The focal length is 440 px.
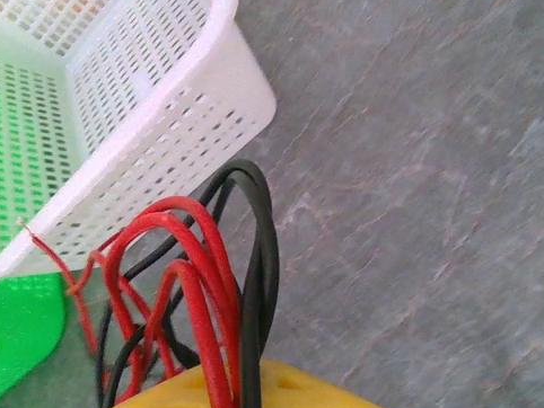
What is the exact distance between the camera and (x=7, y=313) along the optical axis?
1.011ft

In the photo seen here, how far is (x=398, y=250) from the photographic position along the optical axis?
0.228m

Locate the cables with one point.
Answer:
(190,257)

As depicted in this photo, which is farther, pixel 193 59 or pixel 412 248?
pixel 412 248

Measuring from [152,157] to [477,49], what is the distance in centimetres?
18.2

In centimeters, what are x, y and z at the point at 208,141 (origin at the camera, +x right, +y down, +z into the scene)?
(-3.8, -3.7, 26.1)

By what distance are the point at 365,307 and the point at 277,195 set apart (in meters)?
0.091

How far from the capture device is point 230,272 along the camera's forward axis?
0.254 feet

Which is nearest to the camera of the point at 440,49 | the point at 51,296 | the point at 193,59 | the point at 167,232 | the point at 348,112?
the point at 193,59

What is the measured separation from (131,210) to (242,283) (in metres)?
0.087

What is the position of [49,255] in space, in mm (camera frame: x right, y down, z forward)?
(-140, 32, 269)

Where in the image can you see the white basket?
(111, 122)

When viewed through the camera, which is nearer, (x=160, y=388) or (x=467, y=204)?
(x=160, y=388)

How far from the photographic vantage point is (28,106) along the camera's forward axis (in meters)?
0.422

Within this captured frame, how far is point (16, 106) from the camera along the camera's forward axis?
412mm

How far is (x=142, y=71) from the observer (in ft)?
1.320

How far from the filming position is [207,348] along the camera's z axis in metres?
0.070

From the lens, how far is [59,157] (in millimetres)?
402

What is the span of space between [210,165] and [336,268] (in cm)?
10.9
